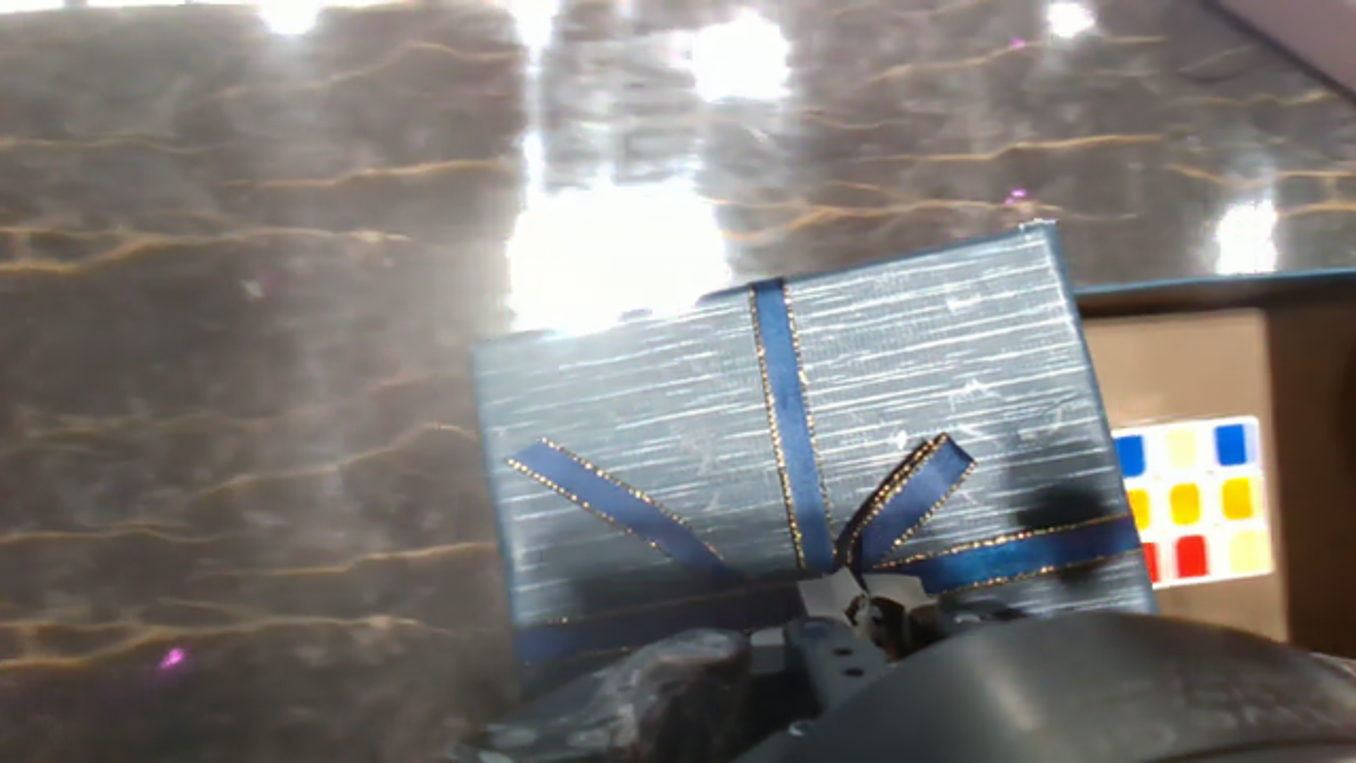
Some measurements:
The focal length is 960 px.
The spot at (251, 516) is 0 centimeters above the table.
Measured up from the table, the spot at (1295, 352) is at 2 centimeters.
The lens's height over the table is 37 centimeters.
